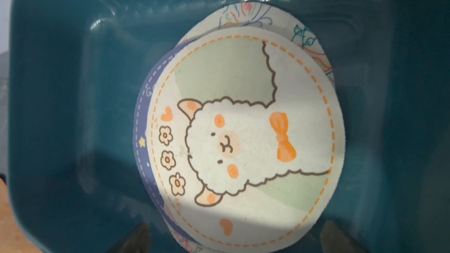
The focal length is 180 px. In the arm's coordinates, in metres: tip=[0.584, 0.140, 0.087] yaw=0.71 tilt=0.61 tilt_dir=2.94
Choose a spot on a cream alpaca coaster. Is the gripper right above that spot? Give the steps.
Cream alpaca coaster: at (244, 140)
Where the gripper would land: (260, 202)
Gap right in the image ≈ -0.013 m
Gap up in the image ≈ 0.045 m
Image right, in the arm's axes = (cos(yaw), sin(yaw)) = (cos(0.71), sin(0.71)) = (0.758, 0.652)
Image up, in the arm's axes = (-sin(yaw), cos(yaw)) = (-0.652, 0.758)
Move = gap right · image right + gap up · image up = -0.013 · (0.758, 0.652) + 0.045 · (-0.652, 0.758) = (-0.039, 0.026) m
Target = tip + move = (0.584, 0.140) + (-0.039, 0.026) = (0.545, 0.166) m
Length of the move = √((-0.039)² + 0.026²) = 0.047 m
Lined up (within 0.02 m)? 0.047 ≥ 0.02, so no
